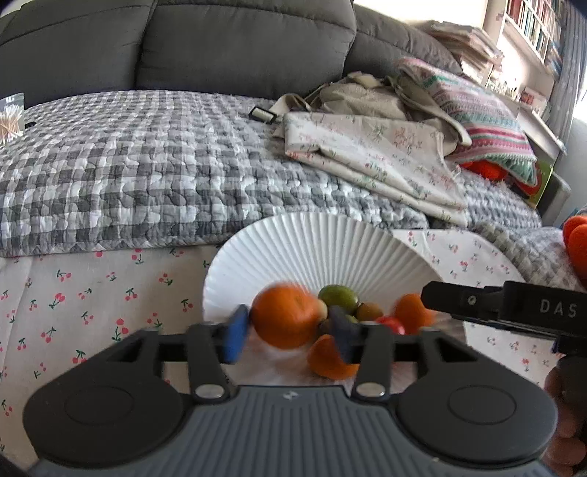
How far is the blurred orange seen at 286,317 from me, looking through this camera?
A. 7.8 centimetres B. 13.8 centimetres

B

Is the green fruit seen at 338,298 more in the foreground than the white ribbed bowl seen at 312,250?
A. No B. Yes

B

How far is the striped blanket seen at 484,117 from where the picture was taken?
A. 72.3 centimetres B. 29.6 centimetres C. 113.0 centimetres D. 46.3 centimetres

D

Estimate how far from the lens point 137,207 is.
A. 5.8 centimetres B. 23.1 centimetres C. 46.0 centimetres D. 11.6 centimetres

B

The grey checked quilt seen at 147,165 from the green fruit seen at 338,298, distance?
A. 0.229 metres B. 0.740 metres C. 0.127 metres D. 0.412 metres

A

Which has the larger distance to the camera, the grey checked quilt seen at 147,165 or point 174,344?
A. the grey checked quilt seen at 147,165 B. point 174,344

A

